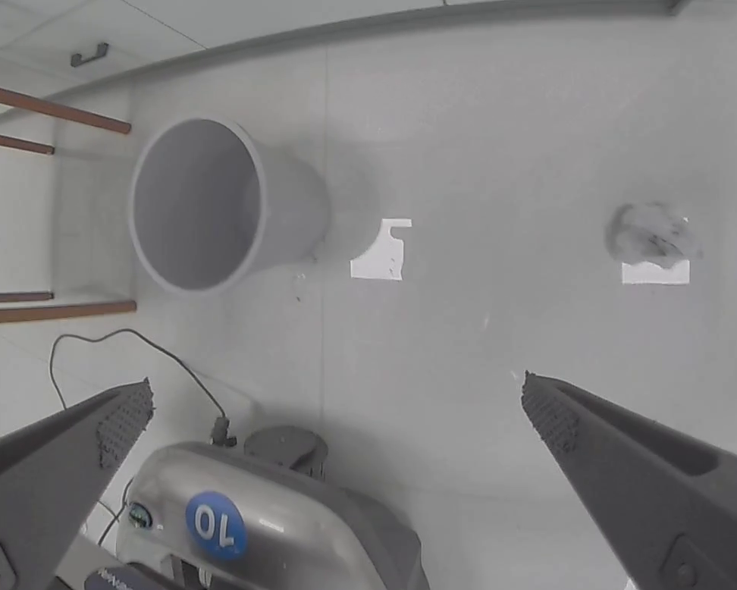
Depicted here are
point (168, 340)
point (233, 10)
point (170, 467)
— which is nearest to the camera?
point (233, 10)

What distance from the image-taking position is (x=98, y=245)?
0.821 meters

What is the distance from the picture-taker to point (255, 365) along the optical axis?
2.385 ft

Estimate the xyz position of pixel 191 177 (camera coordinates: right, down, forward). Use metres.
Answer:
(-0.267, -0.167, 0.536)

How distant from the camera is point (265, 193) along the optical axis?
1.308 feet

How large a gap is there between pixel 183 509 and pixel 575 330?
61.4 cm

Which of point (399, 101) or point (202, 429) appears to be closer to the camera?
point (399, 101)

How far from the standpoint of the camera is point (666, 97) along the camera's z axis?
18.11 inches

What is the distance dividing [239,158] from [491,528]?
756mm

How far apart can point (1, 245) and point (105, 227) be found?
613 mm

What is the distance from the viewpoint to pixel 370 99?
58.6 cm

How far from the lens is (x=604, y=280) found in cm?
53.9

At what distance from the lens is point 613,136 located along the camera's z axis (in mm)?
496

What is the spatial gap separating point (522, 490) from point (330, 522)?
1.093 ft

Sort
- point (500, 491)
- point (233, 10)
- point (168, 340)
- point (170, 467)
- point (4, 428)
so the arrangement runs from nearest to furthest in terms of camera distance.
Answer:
point (233, 10), point (170, 467), point (500, 491), point (168, 340), point (4, 428)

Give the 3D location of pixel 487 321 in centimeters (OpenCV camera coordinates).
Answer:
(17.9, 4.4, 59.7)

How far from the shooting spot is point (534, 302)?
0.573m

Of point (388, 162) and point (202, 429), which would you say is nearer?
point (388, 162)

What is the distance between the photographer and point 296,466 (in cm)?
61.6

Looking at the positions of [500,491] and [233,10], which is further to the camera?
[500,491]

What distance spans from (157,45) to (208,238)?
339mm

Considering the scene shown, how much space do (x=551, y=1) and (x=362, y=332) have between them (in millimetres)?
608

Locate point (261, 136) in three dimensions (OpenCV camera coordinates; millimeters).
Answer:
(-193, -280, 653)
